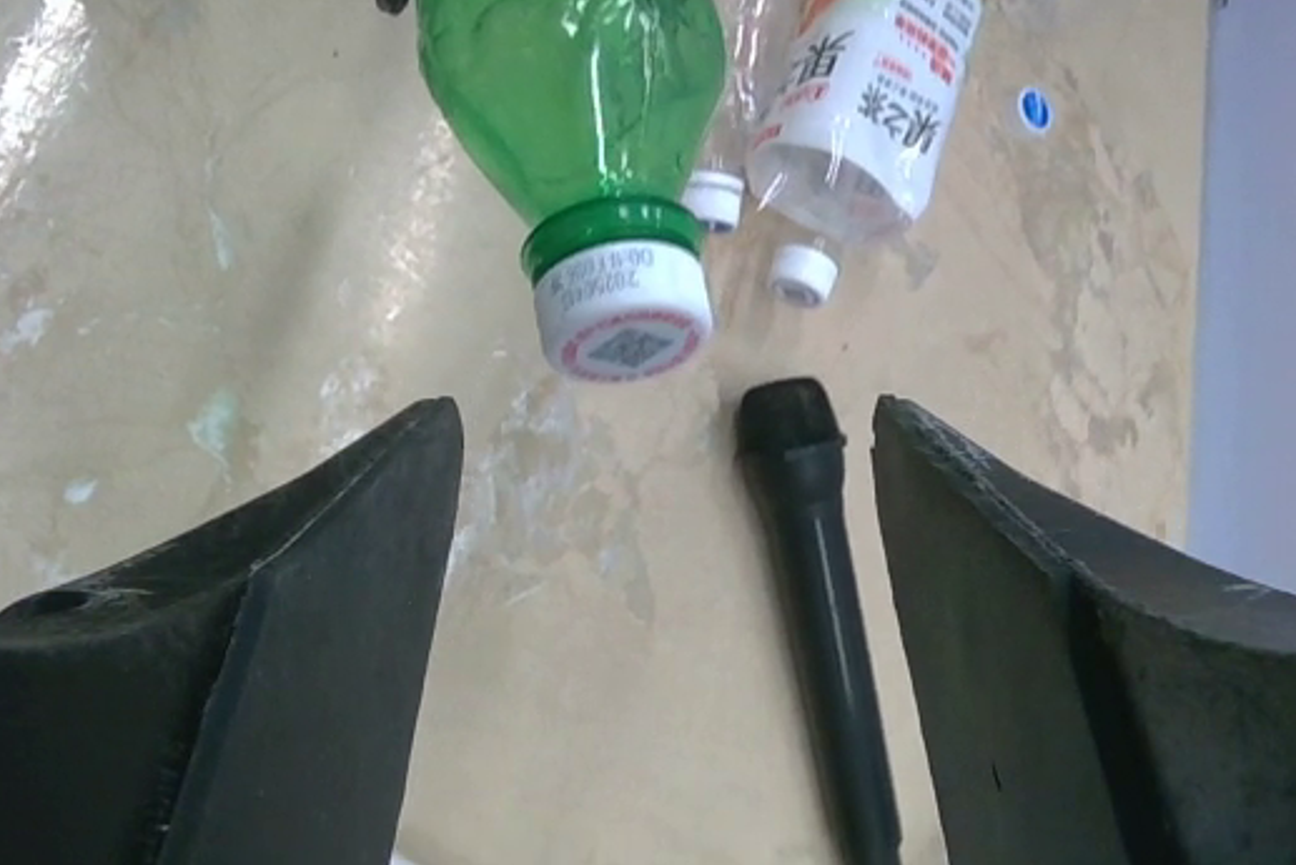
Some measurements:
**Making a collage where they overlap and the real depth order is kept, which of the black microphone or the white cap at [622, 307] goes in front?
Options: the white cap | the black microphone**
the white cap

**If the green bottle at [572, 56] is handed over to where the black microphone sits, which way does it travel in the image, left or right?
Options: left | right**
right

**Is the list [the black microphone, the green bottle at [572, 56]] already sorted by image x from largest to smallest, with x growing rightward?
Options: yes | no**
yes

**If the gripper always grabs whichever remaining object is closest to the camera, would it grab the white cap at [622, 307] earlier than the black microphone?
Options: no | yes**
yes

